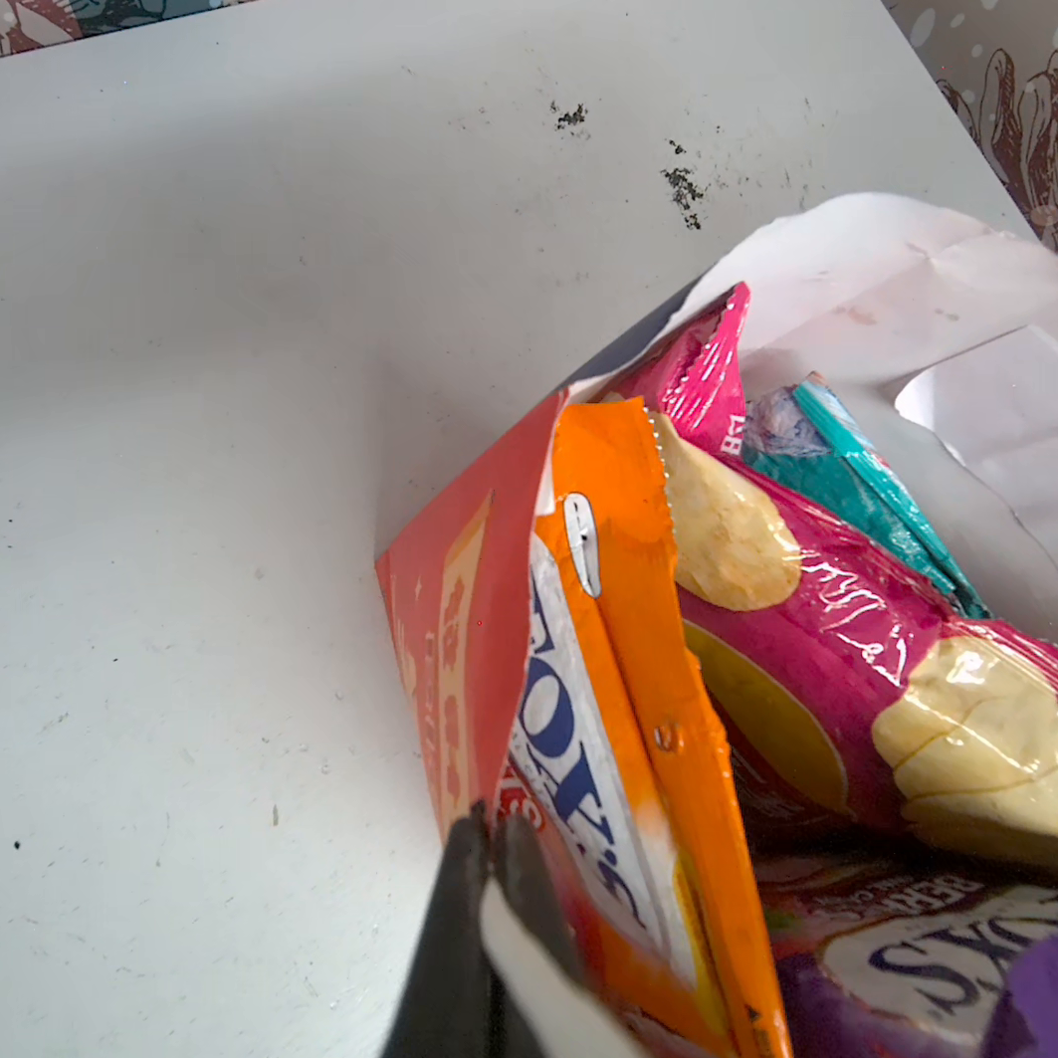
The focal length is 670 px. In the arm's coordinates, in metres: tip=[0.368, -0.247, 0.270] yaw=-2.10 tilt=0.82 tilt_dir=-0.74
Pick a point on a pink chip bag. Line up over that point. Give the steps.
Pink chip bag: pixel (932, 710)
Going straight down, the gripper lands at: (363, 751)
Offset right in the picture ≈ 0.122 m
Offset up in the picture ≈ 0.017 m
Picture right, in the arm's axes = (cos(yaw), sin(yaw)) = (cos(-2.10), sin(-2.10)) = (-0.505, -0.863)
Picture up, in the arm's axes = (-sin(yaw), cos(yaw)) = (0.863, -0.505)
Move = offset right × picture right + offset up × picture up = 0.122 × (-0.505, -0.863) + 0.017 × (0.863, -0.505) = (-0.047, -0.114) m
Target = tip + move = (0.368, -0.247) + (-0.047, -0.114) = (0.321, -0.361) m
Distance to move = √((-0.047)² + (-0.114)²) = 0.123 m
Already lined up (within 0.02 m)? 0.123 ≥ 0.02, so no
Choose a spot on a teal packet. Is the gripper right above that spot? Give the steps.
Teal packet: pixel (860, 493)
Going straight down, the gripper lands at: (363, 751)
Offset right in the picture ≈ 0.128 m
Offset up in the picture ≈ 0.074 m
Picture right, in the arm's axes = (cos(yaw), sin(yaw)) = (cos(-2.10), sin(-2.10)) = (-0.505, -0.863)
Picture up, in the arm's axes = (-sin(yaw), cos(yaw)) = (0.863, -0.505)
Move = offset right × picture right + offset up × picture up = 0.128 × (-0.505, -0.863) + 0.074 × (0.863, -0.505) = (-0.001, -0.148) m
Target = tip + move = (0.368, -0.247) + (-0.001, -0.148) = (0.367, -0.395) m
Distance to move = √((-0.001)² + (-0.148)²) = 0.148 m
Lined up (within 0.02 m)? 0.148 ≥ 0.02, so no
